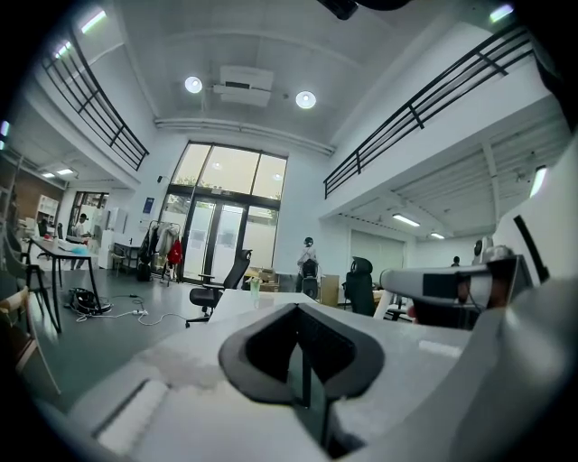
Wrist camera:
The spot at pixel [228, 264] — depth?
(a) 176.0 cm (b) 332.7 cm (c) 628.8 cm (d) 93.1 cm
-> b
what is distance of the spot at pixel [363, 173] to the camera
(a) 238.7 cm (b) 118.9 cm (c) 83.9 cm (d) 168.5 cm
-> a
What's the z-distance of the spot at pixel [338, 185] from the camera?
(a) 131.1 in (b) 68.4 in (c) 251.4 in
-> a
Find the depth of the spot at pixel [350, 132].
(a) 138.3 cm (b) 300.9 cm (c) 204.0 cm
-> b
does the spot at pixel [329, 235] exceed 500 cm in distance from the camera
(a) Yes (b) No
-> b
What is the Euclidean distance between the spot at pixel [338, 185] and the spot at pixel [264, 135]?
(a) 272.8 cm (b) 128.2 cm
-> a
